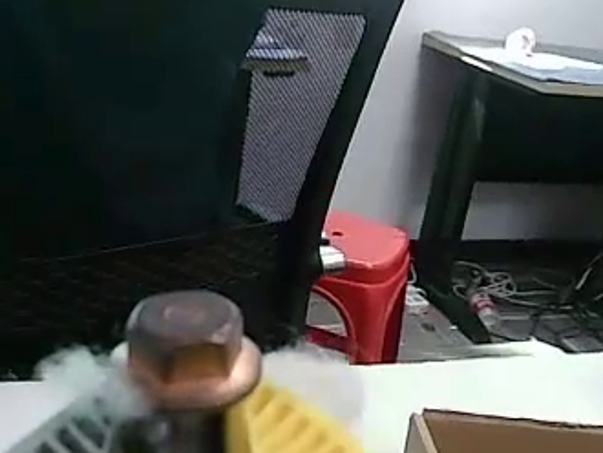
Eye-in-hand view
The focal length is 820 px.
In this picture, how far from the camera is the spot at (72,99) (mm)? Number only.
711
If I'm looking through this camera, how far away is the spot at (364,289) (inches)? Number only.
60.5
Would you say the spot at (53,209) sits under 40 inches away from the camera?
yes
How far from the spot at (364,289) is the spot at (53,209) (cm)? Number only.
86.0
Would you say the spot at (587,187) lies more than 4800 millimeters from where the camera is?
no
